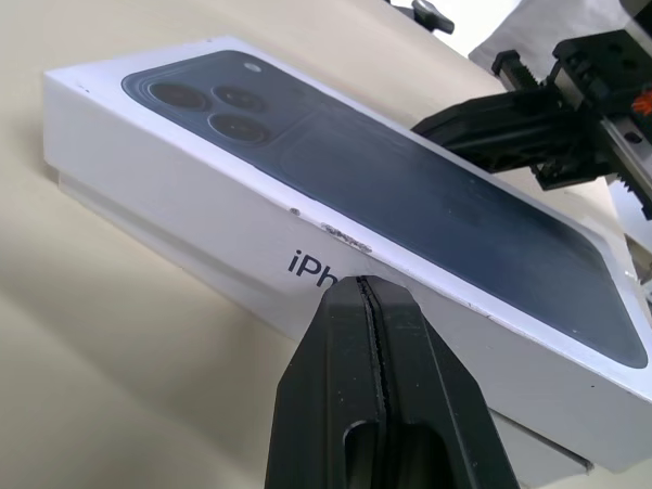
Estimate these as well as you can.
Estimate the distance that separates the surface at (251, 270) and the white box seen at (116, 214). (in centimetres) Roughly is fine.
That's roughly 4 centimetres.
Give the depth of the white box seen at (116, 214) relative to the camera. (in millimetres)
Looks like 121 millimetres.
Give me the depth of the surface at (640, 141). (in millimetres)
163 millimetres from the camera.
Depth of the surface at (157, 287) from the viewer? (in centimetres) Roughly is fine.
Depth: 12 centimetres.
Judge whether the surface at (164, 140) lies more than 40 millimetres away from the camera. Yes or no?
yes
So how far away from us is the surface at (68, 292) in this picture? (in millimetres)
110 millimetres or so.
